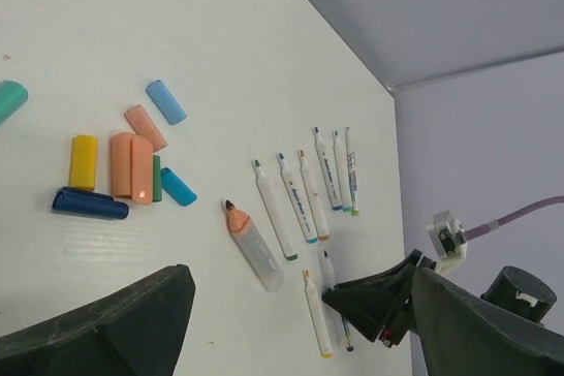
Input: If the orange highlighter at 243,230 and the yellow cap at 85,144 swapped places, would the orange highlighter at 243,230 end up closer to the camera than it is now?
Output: yes
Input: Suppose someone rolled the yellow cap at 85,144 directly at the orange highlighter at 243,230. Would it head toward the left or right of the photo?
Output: right
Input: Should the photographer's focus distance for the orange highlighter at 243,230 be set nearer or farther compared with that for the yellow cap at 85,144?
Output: farther
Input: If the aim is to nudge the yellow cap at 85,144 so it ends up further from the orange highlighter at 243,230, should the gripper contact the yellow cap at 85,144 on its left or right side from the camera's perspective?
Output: right
